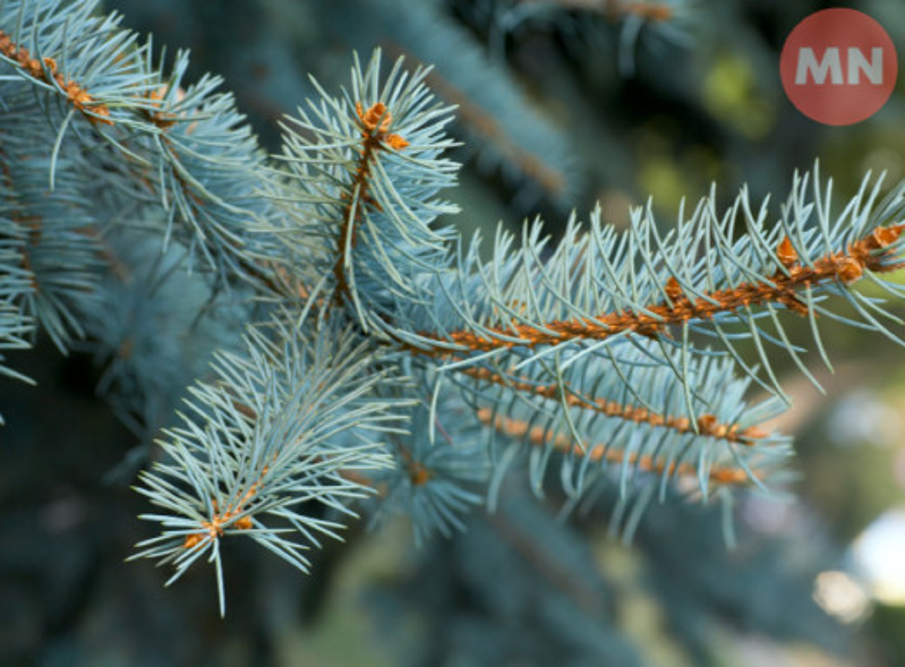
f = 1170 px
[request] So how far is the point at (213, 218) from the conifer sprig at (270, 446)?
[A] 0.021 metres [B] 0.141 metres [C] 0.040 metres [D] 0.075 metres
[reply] [D] 0.075 metres
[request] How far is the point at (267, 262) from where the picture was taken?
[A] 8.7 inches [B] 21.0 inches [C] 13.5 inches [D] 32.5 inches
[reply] [C] 13.5 inches
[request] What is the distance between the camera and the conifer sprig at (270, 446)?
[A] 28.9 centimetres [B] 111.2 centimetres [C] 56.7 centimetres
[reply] [A] 28.9 centimetres
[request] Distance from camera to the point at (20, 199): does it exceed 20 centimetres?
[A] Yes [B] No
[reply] [A] Yes
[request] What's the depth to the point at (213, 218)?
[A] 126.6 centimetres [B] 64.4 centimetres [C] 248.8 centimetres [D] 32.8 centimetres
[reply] [D] 32.8 centimetres
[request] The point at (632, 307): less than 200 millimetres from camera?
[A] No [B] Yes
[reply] [A] No
